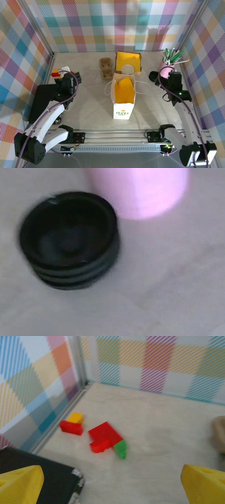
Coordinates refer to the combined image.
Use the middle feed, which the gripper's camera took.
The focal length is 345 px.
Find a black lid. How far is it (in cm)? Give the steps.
Pixel: (68, 240)
Edges: (30, 264), (114, 213)
Apparent span = sqrt((114 - 30)^2 + (264 - 213)^2) = 98 px
Actual span ≈ 8.5 cm
Depth = focal length * actual span / apparent span = 345 * 8.5 / 98 = 29.9 cm
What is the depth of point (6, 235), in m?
0.363
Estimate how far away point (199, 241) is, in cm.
32.3
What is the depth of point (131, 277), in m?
0.322
